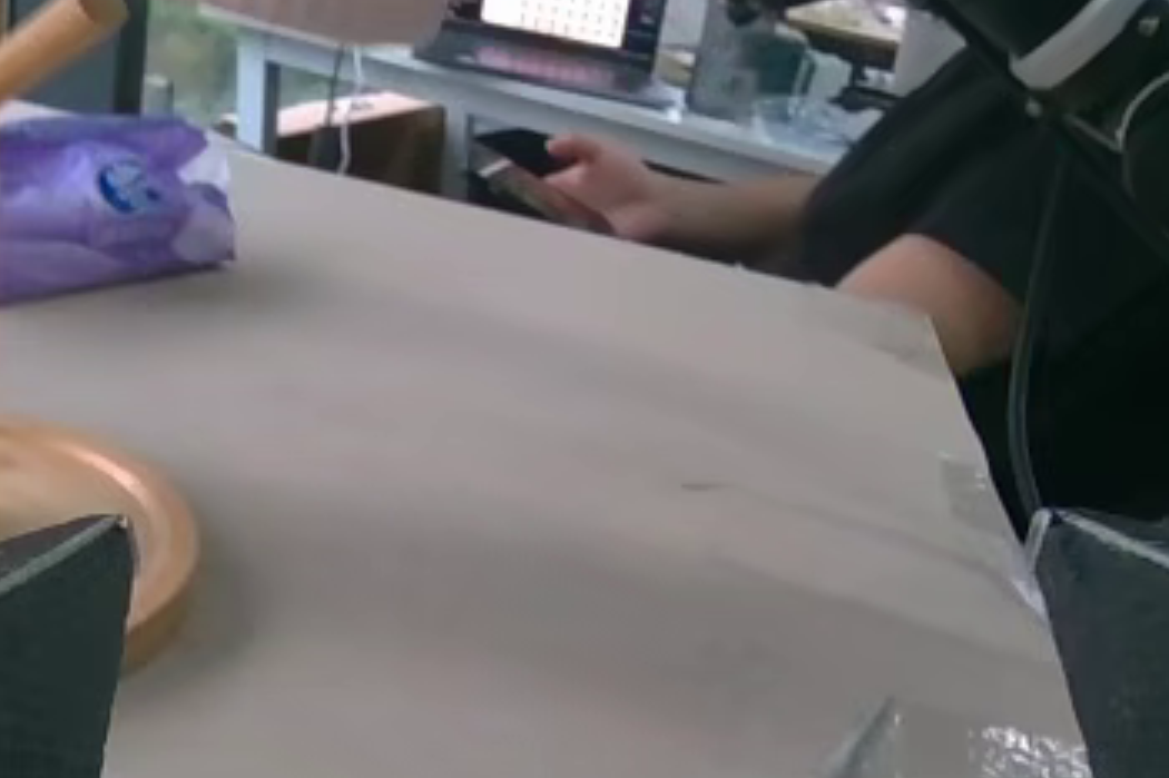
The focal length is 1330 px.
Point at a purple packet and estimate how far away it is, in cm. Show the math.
Pixel: (101, 198)
Endpoints: (111, 118), (111, 282)
Span in pixels = 282 - 118 = 164 px
Physical span: about 6.4 cm
Distance = focal length * physical span / span in pixels = 1330 * 6.4 / 164 = 51.9 cm
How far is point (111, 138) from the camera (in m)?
0.495
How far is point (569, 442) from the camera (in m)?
0.441
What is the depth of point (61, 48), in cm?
20.6
